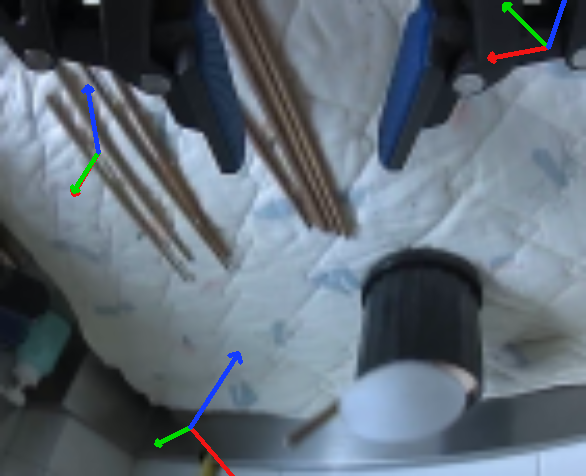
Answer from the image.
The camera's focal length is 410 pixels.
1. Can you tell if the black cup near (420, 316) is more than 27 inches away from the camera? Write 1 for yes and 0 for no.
0
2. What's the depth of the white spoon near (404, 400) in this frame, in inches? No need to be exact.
8
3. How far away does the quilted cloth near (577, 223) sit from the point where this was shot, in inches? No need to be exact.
11
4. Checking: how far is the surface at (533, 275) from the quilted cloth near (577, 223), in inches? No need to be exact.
3
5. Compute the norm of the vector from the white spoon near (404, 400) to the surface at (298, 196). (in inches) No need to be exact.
7
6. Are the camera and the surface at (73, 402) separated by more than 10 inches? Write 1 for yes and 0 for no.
1
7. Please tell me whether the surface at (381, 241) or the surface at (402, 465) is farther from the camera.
surface at (402, 465)
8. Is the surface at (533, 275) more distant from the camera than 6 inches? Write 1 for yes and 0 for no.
1
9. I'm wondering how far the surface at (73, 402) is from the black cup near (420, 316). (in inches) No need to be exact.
23
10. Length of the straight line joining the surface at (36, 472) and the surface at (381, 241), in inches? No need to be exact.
26
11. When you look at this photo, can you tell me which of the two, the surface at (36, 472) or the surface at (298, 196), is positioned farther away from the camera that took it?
surface at (36, 472)
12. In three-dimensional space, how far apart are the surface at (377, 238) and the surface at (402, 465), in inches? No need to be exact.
11
